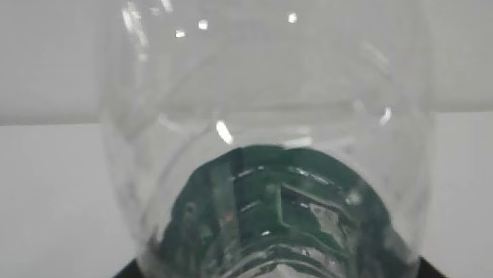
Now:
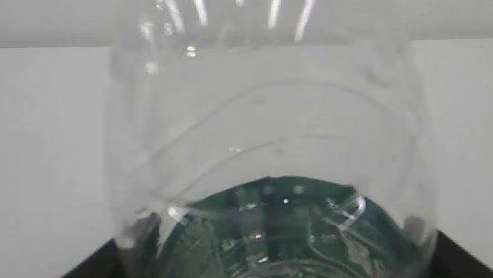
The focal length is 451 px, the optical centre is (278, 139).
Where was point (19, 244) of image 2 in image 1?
out of view
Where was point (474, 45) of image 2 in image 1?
[446, 120]
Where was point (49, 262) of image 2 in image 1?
out of view
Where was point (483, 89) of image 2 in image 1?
[451, 156]
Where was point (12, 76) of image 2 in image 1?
[91, 150]
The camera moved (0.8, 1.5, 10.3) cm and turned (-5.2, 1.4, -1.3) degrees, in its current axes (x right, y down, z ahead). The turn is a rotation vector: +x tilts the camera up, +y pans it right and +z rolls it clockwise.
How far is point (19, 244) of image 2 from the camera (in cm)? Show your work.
Match in image 1: out of view, so can't triangulate
Estimated depth ≈ 22.1 cm
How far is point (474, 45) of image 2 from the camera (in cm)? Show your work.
Match in image 1: (446, 120)
Lens distortion: small
Without the rotation = (446, 120) rotated by (5.2, -1.4, 1.3) degrees = (436, 83)
Parallax in x = 436 − 474 = -38 px
Pixels from centre = 436 − 278 = 158 px
Depth = (focal length × move right − pixels from centre × move ahead) / parallax = (451 × 0.8 − 158 × 10.3) / (-38) = (360.8 − 1627.4) / (-38) = -1266.6 / (-38) = 33.3 cm
